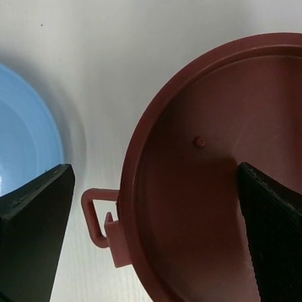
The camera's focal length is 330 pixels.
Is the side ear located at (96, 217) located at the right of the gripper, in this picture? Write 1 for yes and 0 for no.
0
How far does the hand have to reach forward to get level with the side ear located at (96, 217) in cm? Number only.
1.5
